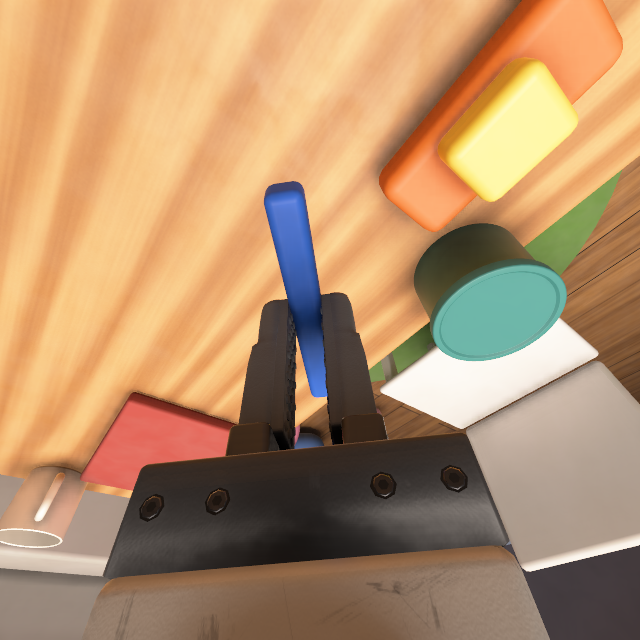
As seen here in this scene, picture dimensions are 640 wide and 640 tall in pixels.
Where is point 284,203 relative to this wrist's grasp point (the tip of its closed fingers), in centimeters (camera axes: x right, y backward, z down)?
(-0.5, 3.6, -3.0)

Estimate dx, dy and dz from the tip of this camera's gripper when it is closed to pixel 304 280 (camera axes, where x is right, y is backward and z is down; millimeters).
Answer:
(-1, 18, -10)

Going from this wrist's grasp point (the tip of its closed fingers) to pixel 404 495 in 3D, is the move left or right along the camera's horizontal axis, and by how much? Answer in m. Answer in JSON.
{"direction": "right", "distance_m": 0.020}

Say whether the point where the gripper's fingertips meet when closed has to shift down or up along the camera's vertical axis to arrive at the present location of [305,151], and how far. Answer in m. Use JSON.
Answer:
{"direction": "up", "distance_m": 0.117}

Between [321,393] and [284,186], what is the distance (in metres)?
0.10

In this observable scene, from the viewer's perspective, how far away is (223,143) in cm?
23.0

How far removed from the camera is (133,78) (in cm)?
20.3

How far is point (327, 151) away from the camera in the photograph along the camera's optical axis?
236 mm

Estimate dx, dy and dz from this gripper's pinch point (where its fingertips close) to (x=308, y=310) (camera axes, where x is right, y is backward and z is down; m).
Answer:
(0.001, 0.009, 0.000)

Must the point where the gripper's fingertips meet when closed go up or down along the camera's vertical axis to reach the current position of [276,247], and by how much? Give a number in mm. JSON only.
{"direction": "up", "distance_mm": 20}

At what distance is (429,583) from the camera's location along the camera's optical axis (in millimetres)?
49

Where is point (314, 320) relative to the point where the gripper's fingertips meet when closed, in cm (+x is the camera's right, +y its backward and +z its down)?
(0.3, 0.6, 0.3)

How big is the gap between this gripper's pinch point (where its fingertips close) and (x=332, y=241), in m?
0.17

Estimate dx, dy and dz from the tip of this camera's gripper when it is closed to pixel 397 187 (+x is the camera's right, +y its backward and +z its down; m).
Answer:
(0.057, -0.092, -0.086)

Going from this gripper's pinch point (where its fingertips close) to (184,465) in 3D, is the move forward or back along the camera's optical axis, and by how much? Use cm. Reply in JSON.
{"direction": "back", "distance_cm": 6.1}

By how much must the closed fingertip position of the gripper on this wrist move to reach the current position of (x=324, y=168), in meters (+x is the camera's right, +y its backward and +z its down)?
(0.008, -0.114, -0.109)

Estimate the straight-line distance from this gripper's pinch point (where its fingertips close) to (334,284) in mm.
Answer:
188

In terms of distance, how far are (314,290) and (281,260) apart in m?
0.02

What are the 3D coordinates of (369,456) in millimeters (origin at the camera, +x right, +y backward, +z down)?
(10, -66, 27)
